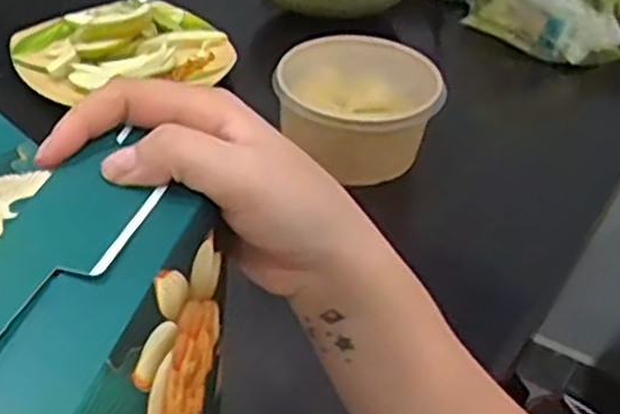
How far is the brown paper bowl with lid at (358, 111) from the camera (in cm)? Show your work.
Edges: (273, 90), (447, 91)
Real size ≈ 15.8 cm
Size in pixels = sqrt((447 - 273)^2 + (91 - 90)^2) = 174 px
Focal length ≈ 760 px
Distance = focal length * real size / size in pixels = 760 * 15.8 / 174 = 69.0 cm
